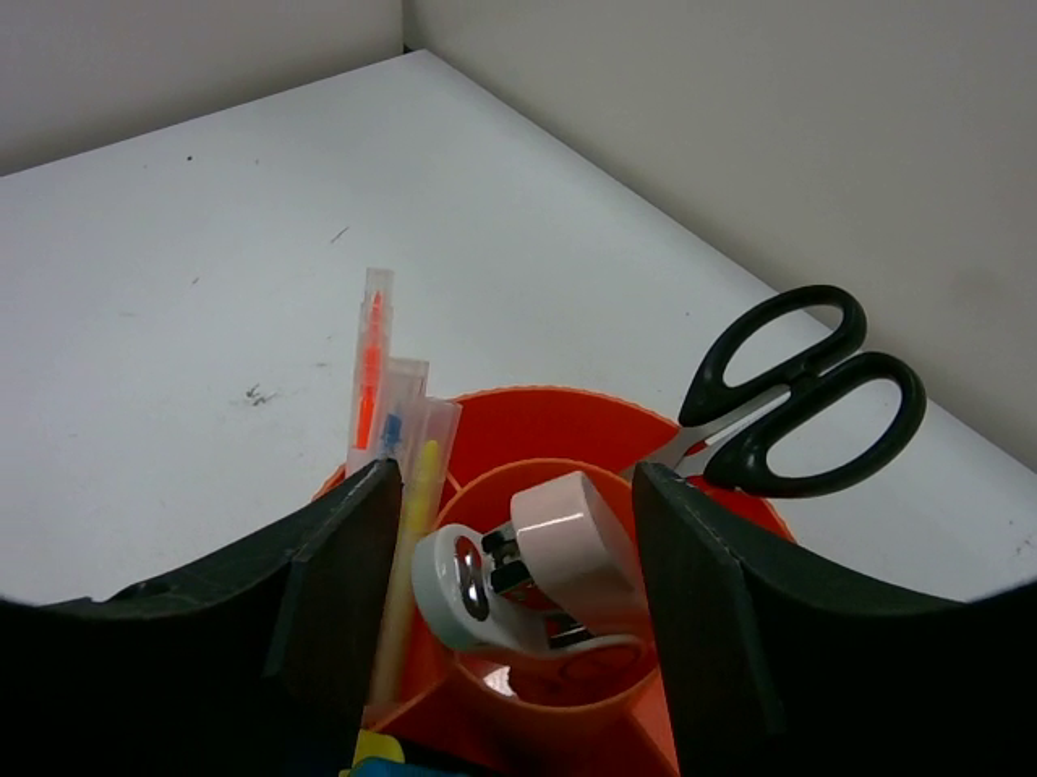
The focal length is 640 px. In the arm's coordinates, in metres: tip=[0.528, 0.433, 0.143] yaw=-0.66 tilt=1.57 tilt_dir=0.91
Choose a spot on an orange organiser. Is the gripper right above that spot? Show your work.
Orange organiser: pixel (524, 436)
Going straight down, the gripper lands at: (507, 536)
Gap right in the picture ≈ 0.006 m
Gap up in the picture ≈ 0.051 m
Picture right, in the arm's axes = (cos(yaw), sin(yaw)) = (cos(-0.66), sin(-0.66)) = (0.790, -0.613)
Picture up, in the arm's axes = (-sin(yaw), cos(yaw)) = (0.613, 0.790)
Move = gap right × picture right + gap up × picture up = 0.006 × (0.790, -0.613) + 0.051 × (0.613, 0.790) = (0.036, 0.037) m
New position = tip + move = (0.528, 0.433) + (0.036, 0.037) = (0.564, 0.470) m
Distance to move = √(0.036² + 0.037²) = 0.052 m
Lined up (within 0.02 m)? 0.052 ≥ 0.02, so no
